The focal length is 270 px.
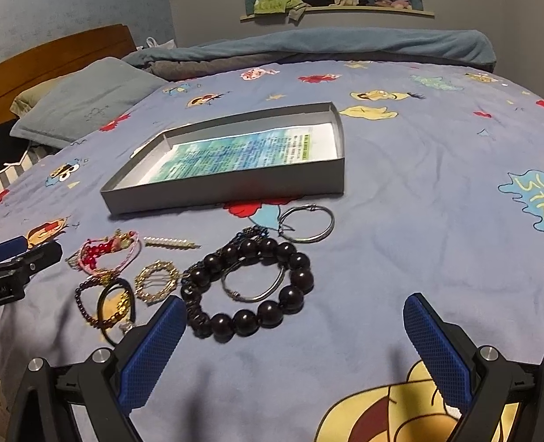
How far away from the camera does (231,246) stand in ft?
0.662

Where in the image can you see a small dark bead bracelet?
(96, 301)

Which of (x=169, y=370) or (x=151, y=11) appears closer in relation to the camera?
(x=169, y=370)

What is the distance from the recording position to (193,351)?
14.9 cm

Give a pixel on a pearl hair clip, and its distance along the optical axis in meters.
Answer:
(170, 242), 0.236 meters

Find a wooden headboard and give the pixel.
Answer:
[32, 54]

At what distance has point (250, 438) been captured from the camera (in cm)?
10.4

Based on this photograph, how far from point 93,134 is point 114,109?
21.7cm

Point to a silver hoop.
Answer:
(307, 224)

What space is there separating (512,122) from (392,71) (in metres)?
0.489

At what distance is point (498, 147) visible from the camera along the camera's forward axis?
0.263 m

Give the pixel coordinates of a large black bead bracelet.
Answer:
(252, 287)

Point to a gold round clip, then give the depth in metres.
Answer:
(158, 281), 0.202 metres

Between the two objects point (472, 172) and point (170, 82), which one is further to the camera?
point (170, 82)

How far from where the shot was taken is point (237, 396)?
0.122 m

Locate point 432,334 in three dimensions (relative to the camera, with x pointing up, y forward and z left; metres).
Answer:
(-0.040, 0.077, -0.055)

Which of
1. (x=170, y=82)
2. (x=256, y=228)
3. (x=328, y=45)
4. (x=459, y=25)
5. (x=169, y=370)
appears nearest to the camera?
(x=169, y=370)

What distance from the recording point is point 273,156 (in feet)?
1.103

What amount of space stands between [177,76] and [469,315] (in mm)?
1402

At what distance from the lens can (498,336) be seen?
10.4 centimetres

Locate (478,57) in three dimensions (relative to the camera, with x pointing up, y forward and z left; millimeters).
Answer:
(707, 740, -860)

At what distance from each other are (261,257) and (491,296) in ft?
0.549

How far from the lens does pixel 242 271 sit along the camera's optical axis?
19.6cm
